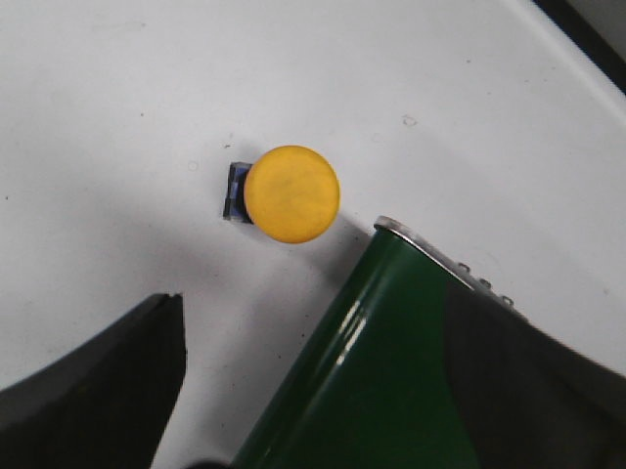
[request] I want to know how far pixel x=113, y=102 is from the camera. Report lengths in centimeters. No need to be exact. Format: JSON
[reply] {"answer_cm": 23}
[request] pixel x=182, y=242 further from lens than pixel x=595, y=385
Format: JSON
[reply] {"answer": true}
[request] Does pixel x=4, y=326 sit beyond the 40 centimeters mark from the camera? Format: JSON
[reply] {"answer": false}
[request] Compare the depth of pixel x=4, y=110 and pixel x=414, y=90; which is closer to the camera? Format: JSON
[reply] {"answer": "pixel x=4, y=110"}
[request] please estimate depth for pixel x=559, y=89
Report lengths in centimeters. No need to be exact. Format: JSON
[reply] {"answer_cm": 31}
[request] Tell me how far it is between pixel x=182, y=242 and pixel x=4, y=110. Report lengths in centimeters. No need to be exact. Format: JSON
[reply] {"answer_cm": 10}
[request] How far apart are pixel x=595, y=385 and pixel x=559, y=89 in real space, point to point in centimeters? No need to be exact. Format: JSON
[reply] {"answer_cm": 29}
